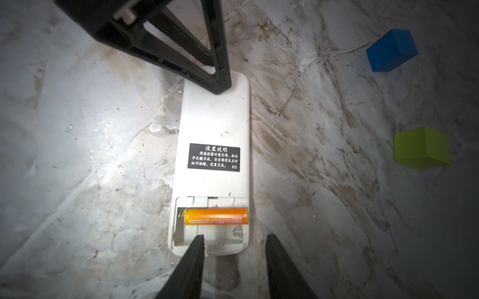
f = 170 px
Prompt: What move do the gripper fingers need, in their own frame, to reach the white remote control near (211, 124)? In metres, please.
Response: left: 0.016, up: 0.046, forward: 0.058

